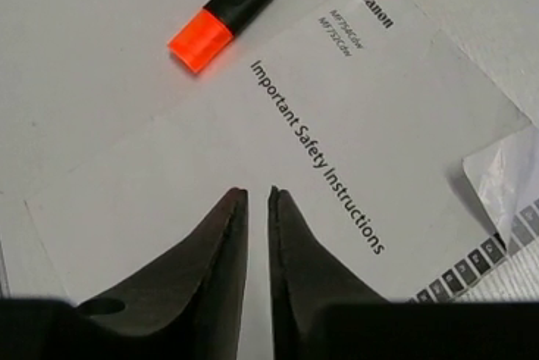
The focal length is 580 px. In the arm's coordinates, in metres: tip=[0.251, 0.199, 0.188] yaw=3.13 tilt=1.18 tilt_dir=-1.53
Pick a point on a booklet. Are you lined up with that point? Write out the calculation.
Booklet: pixel (356, 147)
Spot straight below the gripper: (313, 259)
Error right in the picture ≈ 0.025 m
Error up in the picture ≈ 0.058 m
Picture right, in the arm's axes = (cos(yaw), sin(yaw)) = (cos(3.13), sin(3.13)) = (-1.000, 0.012)
Picture up, in the arm's axes = (-sin(yaw), cos(yaw)) = (-0.012, -1.000)
Move = error right × picture right + error up × picture up = 0.025 × (-1.000, 0.012) + 0.058 × (-0.012, -1.000) = (-0.026, -0.058) m
Target = tip + move = (0.251, 0.199) + (-0.026, -0.058) = (0.225, 0.141) m
Distance to move = √((-0.026)² + (-0.058)²) = 0.064 m
Lined up (within 0.02 m)? 0.064 ≥ 0.02, so no
